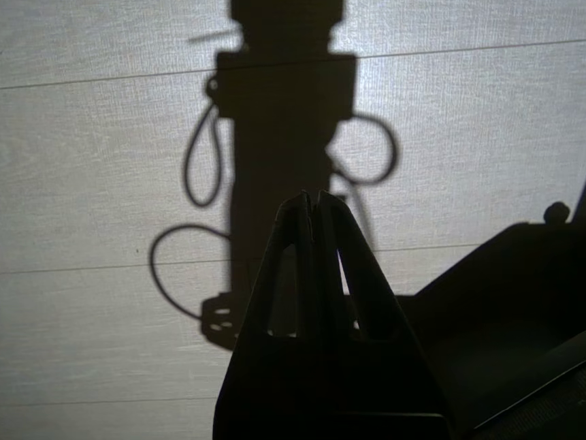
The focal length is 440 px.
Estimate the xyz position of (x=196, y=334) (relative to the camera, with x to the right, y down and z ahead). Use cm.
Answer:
(-11.5, 13.4, 51.9)

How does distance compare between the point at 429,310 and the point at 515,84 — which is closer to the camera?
the point at 515,84

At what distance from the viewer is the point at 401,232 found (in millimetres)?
472

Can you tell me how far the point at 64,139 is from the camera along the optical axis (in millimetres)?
427

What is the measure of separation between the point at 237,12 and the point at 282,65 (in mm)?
59

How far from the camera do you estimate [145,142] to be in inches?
16.89

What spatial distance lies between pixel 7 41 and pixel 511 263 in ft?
1.792

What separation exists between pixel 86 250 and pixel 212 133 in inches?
7.71

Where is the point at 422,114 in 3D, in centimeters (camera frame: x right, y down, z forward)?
(12.2, -10.0, 42.5)

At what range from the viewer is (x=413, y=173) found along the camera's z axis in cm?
44.7

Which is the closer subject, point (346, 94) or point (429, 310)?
point (346, 94)

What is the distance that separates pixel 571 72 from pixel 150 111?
1.281ft

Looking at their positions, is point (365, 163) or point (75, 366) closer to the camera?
point (365, 163)

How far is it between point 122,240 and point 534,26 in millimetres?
445

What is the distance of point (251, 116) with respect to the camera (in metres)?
0.422

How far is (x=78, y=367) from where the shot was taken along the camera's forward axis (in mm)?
541

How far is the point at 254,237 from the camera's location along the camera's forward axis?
47.1 centimetres

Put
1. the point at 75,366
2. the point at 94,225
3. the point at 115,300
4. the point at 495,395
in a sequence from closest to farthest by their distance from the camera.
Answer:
the point at 495,395
the point at 94,225
the point at 115,300
the point at 75,366

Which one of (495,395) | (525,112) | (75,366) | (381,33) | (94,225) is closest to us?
(495,395)

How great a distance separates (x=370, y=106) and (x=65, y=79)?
0.942ft

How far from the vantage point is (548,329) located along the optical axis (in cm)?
48.9

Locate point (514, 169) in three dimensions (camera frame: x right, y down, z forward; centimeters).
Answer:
(21.9, -5.0, 44.8)

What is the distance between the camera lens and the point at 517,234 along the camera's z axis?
0.474 m
